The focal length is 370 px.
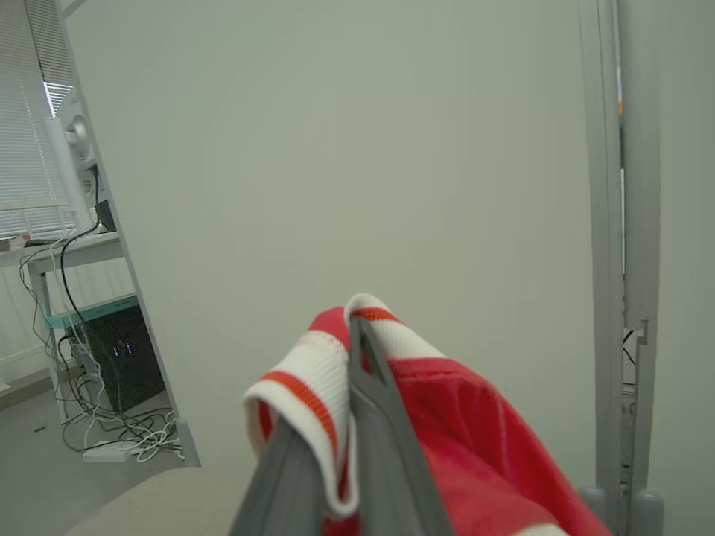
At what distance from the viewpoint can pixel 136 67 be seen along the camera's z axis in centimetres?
74.4

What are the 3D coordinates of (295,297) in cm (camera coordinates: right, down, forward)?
(-12.0, 5.7, 69.5)

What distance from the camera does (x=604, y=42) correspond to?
1.409 ft

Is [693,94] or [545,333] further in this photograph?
[545,333]

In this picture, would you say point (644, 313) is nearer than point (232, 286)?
Yes

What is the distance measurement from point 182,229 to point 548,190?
2.290ft

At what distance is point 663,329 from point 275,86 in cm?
65.6

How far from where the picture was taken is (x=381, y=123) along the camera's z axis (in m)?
0.56

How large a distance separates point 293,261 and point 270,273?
0.06m

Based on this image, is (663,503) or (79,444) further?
(79,444)

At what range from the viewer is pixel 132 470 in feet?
3.85

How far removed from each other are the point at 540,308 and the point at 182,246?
0.71m

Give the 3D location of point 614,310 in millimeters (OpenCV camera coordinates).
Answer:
(325, 55, 474)

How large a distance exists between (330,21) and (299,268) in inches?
15.20

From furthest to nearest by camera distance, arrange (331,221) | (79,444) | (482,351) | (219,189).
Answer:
1. (79,444)
2. (219,189)
3. (331,221)
4. (482,351)

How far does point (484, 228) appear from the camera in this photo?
1.714 feet

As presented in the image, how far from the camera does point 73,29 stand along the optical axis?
791mm

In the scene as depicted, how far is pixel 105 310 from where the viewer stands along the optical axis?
1560 mm

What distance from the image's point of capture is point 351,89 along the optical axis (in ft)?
1.86

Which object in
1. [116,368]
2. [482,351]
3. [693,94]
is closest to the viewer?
[693,94]

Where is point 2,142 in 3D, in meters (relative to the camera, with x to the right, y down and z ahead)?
(-2.164, -0.774, 2.125)

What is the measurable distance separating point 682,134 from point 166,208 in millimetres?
866

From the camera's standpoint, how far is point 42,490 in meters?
1.12
